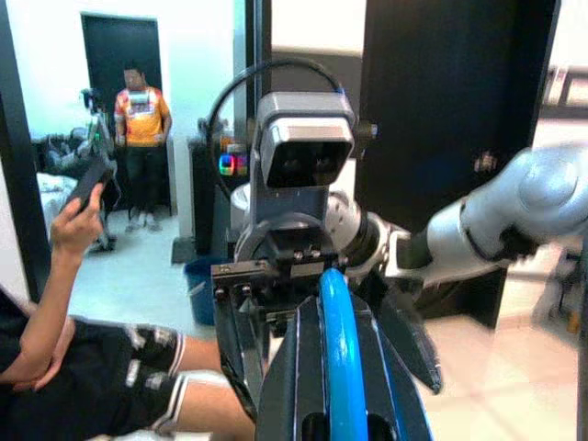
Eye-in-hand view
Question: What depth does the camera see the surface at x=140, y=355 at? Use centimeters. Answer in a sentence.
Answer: Along the camera's viewing axis, the surface at x=140, y=355 is 91.2 centimetres out.

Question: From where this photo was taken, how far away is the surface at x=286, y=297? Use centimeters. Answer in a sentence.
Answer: The surface at x=286, y=297 appears at a camera distance of 19.4 centimetres.

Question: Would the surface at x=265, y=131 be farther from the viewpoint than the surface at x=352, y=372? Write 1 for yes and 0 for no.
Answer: 1

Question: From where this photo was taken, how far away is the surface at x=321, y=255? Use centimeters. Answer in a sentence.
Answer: The range from the camera to the surface at x=321, y=255 is 19.8 centimetres.

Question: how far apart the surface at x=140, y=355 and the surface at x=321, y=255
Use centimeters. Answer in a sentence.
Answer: In the real scene, the surface at x=140, y=355 and the surface at x=321, y=255 are separated by 87.4 centimetres, point to point.

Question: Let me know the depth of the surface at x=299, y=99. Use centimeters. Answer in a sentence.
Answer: From the lens, the surface at x=299, y=99 is about 19.4 centimetres away.

